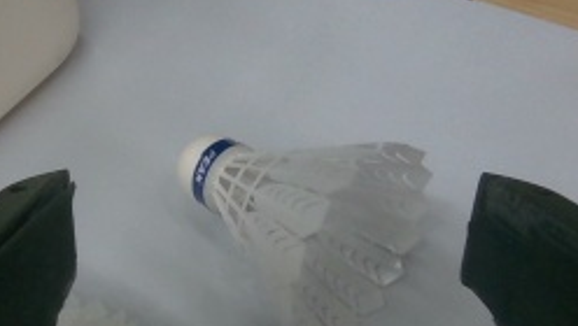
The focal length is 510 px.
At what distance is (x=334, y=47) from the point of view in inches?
9.20

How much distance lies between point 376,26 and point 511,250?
0.173m

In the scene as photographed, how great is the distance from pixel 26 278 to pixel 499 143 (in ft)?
0.591

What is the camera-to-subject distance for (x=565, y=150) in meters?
0.203

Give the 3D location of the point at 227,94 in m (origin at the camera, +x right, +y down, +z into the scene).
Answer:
(-0.027, -0.030, 0.218)

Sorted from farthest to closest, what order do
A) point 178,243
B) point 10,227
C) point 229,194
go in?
point 178,243 > point 229,194 > point 10,227

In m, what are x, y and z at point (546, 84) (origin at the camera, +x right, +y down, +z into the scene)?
(0.102, -0.031, 0.221)

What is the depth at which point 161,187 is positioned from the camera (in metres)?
0.192

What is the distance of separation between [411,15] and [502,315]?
0.183m

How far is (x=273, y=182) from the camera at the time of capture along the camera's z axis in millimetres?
142

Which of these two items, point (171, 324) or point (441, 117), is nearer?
point (171, 324)

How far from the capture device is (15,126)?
0.207 metres

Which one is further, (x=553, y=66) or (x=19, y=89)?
(x=553, y=66)

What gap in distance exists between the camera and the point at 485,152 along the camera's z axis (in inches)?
7.96

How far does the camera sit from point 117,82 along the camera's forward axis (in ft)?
0.729

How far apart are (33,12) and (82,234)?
3.53 inches

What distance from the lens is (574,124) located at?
209 millimetres

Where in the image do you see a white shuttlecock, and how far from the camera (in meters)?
(308, 210), 0.126 meters
